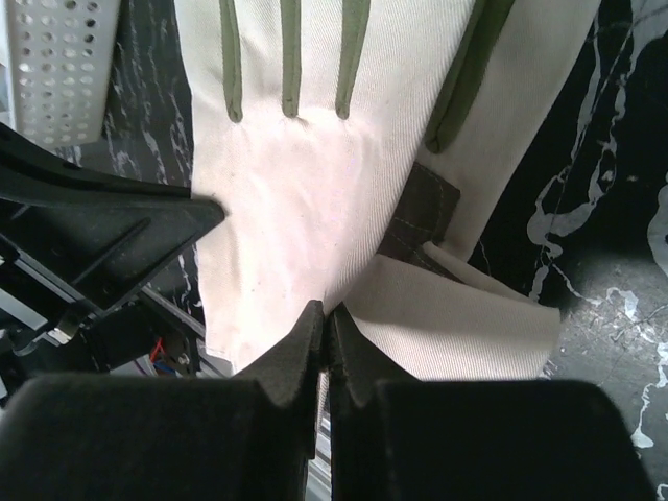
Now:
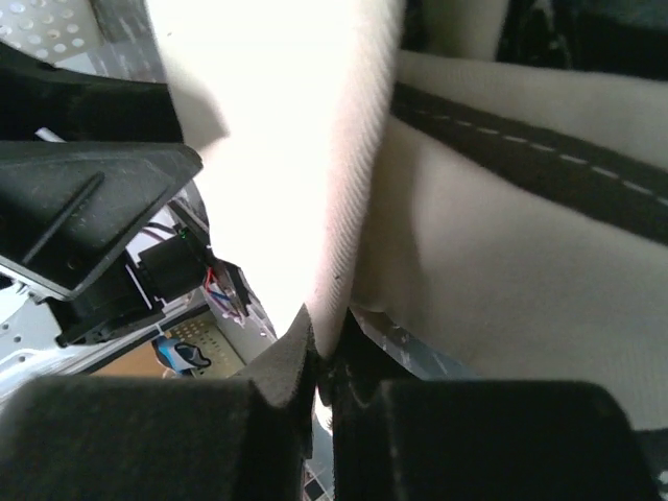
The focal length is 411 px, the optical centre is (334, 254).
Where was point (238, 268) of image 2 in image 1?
[197, 336]
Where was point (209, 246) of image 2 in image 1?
[165, 316]
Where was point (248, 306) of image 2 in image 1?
[199, 372]
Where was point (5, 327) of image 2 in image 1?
out of view
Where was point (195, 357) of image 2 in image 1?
hidden
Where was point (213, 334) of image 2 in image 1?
hidden
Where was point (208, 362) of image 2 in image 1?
hidden
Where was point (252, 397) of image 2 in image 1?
on the gripper
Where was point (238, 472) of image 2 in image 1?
on the gripper
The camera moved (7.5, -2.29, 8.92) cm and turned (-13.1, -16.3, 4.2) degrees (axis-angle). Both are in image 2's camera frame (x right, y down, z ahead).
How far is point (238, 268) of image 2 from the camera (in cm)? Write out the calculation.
Match in image 1: (197, 336)
Lens distortion: small
Without the rotation = (197, 336) rotated by (13.1, 16.3, -4.2) degrees = (323, 244)
Disparity in x = 323 - 238 = 85 px
Pixels from centre = 323 - 334 = -11 px
Depth = (focal length × move right - pixels from centre × move ahead) / disparity = (411 × 7.5 - (-11) × 8.92) / 85 = (3082.5 - (-98.12)) / 85 = 3180.62 / 85 = 37.4 cm
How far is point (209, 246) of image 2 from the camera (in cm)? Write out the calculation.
Match in image 1: (165, 316)
Lens distortion: small
Without the rotation = (165, 316) rotated by (13.1, 16.3, -4.2) degrees = (293, 227)
Disparity in x = 293 - 209 = 84 px
Pixels from centre = 293 - 334 = -41 px
Depth = (focal length × move right - pixels from centre × move ahead) / disparity = (411 × 7.5 - (-41) × 8.92) / 84 = (3082.5 - (-365.72)) / 84 = 3448.22 / 84 = 41.1 cm
